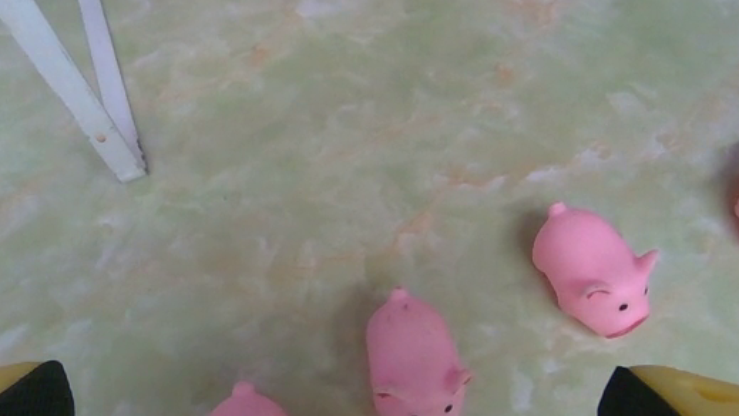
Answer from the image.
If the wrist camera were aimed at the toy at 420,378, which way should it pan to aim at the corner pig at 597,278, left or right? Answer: right
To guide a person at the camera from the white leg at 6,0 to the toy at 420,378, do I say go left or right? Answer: right
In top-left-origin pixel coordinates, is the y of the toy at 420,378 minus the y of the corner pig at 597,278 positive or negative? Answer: positive
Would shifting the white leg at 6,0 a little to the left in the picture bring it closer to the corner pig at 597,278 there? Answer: no
